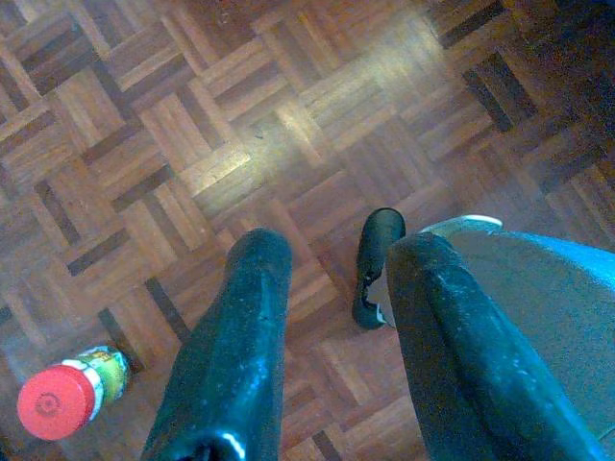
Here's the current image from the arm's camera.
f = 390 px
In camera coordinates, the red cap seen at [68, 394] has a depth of 22 in.
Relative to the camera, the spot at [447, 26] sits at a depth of 25 in.
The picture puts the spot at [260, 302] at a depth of 3 in.
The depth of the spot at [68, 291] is 27 in.
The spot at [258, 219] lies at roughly 26 in from the camera.
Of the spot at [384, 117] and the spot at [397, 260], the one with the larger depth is the spot at [384, 117].
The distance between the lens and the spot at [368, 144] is 26 in.
